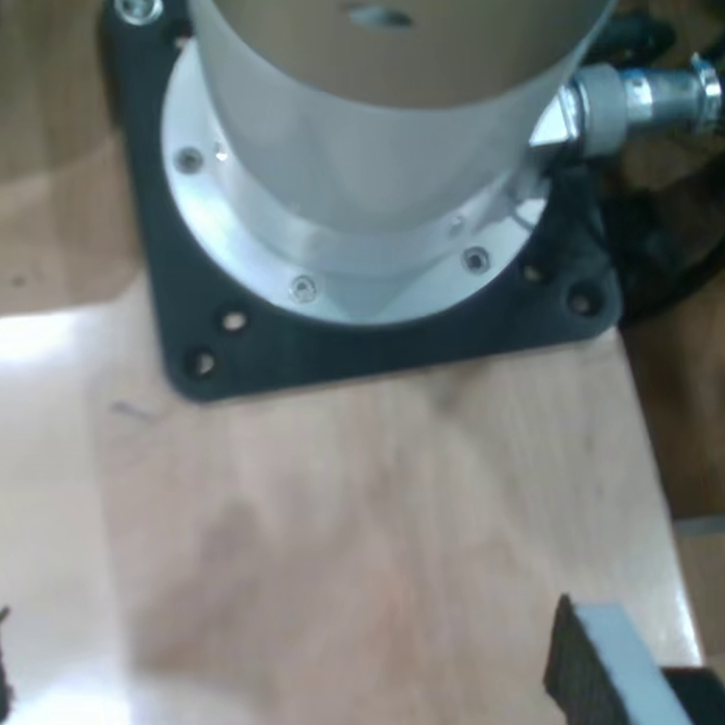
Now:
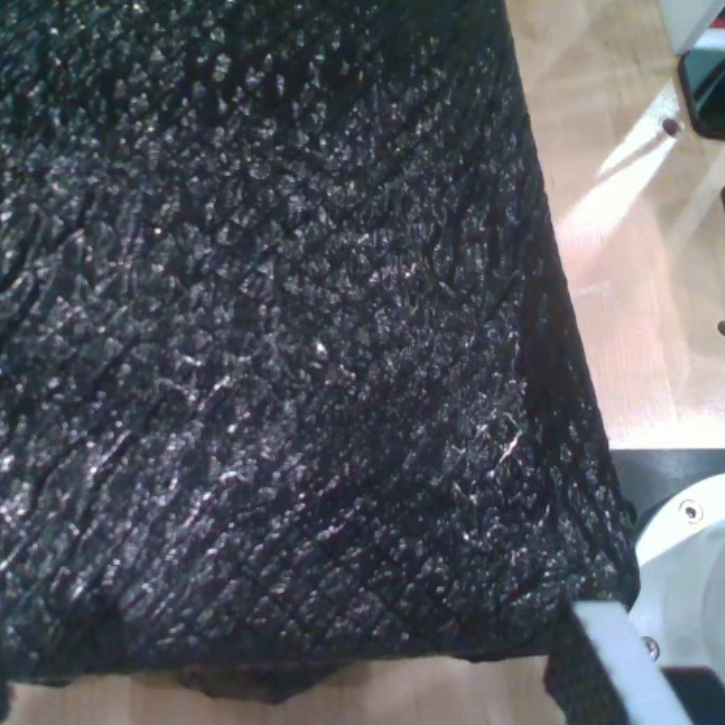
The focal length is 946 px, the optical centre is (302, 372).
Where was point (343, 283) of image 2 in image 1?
out of view
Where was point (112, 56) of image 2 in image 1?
out of view
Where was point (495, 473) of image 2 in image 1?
out of view
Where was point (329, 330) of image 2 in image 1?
out of view
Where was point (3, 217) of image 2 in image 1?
out of view
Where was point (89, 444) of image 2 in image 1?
out of view
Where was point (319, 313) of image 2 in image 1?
out of view
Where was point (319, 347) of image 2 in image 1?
out of view
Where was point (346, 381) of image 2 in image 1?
out of view
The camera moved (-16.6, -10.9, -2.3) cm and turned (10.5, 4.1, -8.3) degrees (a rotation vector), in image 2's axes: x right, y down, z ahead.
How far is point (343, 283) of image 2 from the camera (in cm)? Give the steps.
In image 1: out of view, so can't triangulate
Depth: about 26.8 cm
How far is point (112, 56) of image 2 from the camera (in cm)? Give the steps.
In image 1: out of view, so can't triangulate
Depth: about 29.4 cm
